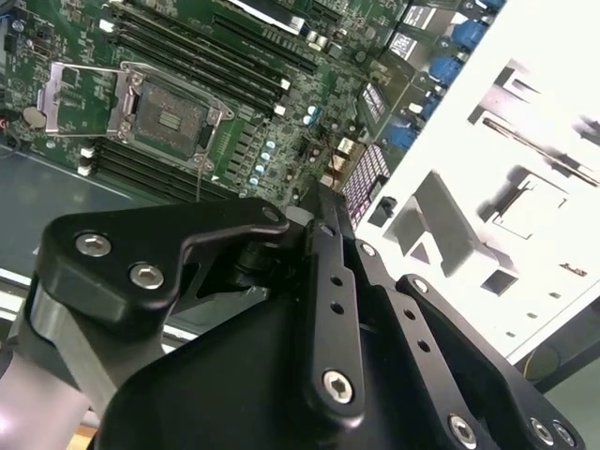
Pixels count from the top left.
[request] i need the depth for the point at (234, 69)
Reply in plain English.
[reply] The distance from the camera to the point at (234, 69) is 31.3 cm.
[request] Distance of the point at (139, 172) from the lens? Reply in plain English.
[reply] Seen from the camera, the point at (139, 172) lies at a depth of 36.6 cm.
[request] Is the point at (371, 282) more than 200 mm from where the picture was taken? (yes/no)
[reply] no
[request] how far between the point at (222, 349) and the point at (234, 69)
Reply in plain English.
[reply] The Euclidean distance from the point at (222, 349) to the point at (234, 69) measures 29.1 cm.
